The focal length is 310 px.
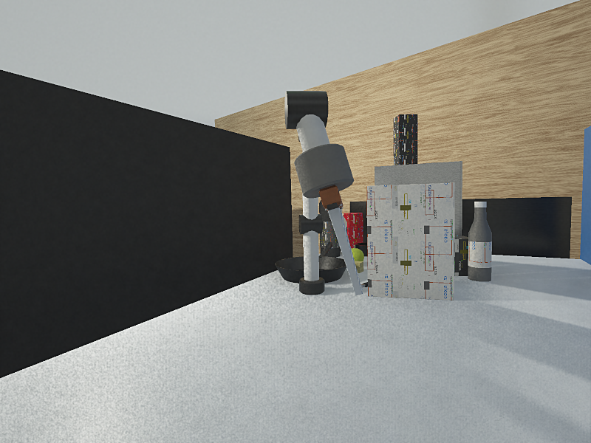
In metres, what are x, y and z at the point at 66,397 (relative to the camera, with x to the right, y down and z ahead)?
(-0.300, 0.231, 0.413)

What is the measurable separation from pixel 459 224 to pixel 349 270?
0.832 metres

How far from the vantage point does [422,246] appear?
0.762m

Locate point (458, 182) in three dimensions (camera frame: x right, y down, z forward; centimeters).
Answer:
(55.3, -13.2, 106.8)

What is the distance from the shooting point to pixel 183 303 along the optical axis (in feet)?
3.638

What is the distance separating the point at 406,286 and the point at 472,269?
0.287m

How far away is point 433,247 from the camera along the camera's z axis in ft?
2.480

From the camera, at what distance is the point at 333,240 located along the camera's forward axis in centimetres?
134.4

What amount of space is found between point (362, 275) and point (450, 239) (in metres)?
0.346

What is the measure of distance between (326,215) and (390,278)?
0.586 metres

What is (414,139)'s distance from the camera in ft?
3.959

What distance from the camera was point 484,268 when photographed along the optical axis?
906 millimetres

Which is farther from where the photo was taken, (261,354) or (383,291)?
(383,291)

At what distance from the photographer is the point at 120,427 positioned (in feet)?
1.165

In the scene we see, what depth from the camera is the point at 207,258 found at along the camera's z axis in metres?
1.210

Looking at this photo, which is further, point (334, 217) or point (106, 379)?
point (106, 379)

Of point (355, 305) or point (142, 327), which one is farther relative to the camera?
point (355, 305)
